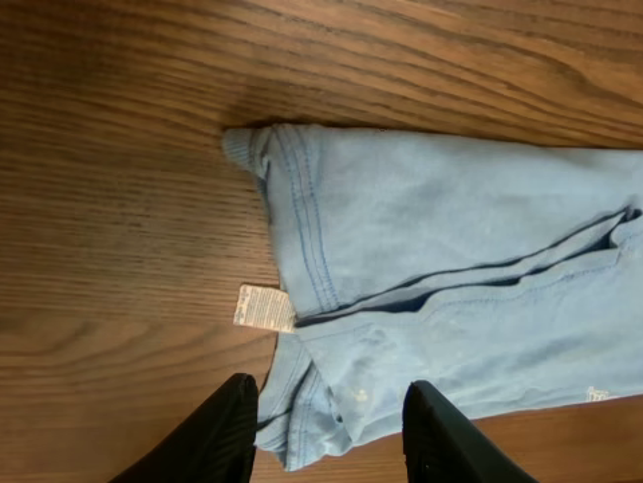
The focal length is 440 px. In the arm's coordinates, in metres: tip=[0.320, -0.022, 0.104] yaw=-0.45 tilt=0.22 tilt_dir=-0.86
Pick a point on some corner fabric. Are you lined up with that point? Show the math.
Corner fabric: at (524, 274)
Spot straight below the gripper: (284, 199)
Gap right in the picture ≈ 0.125 m
Gap up in the picture ≈ -0.054 m
Picture right, in the arm's axes = (cos(yaw), sin(yaw)) = (cos(-0.45), sin(-0.45)) = (0.900, -0.435)
Picture up, in the arm's axes = (-sin(yaw), cos(yaw)) = (0.435, 0.900)
Move = gap right × picture right + gap up × picture up = 0.125 × (0.900, -0.435) + (-0.054) × (0.435, 0.900) = (0.089, -0.103) m
Goal = tip + move = (0.320, -0.022) + (0.089, -0.103) = (0.409, -0.125) m
Length of the move = √(0.089² + (-0.103)²) = 0.136 m
Lined up (within 0.02 m)? 0.136 ≥ 0.02, so no
